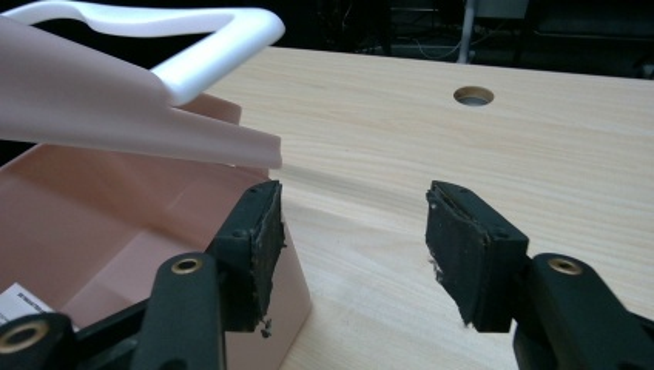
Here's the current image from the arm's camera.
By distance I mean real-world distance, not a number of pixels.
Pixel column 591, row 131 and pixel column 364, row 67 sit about 31.3 centimeters from each other.
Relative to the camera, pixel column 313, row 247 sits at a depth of 30.8 centimeters.
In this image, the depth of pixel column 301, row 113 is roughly 46.4 centimeters.
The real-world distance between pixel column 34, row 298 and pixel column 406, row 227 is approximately 27.1 centimeters.
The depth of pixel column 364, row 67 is 53.2 centimeters.
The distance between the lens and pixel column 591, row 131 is 36.3 centimeters.
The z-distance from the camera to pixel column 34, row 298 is 19.3 centimeters.
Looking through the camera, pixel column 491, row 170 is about 34.3 centimeters away.
